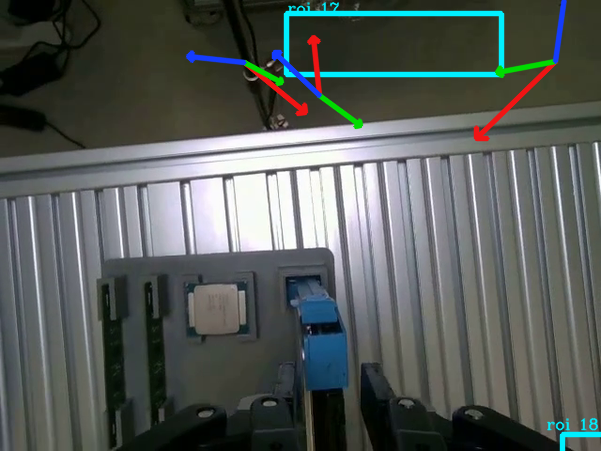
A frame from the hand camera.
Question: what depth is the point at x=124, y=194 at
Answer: About 33.2 centimetres.

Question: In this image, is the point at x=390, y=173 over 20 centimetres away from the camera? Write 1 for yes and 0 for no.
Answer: 1

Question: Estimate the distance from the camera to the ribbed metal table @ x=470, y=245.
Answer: About 33.4 centimetres.

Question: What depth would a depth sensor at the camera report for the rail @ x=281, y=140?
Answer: About 33.5 centimetres.

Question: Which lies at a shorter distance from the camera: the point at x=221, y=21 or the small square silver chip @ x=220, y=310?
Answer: The small square silver chip @ x=220, y=310.

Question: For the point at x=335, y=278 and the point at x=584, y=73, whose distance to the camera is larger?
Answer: The point at x=584, y=73.

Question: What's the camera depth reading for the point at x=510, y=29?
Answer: About 117.6 centimetres.

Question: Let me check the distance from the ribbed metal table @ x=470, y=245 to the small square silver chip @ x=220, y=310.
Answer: About 22.9 centimetres.

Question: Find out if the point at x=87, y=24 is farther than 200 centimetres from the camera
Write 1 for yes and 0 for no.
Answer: 0

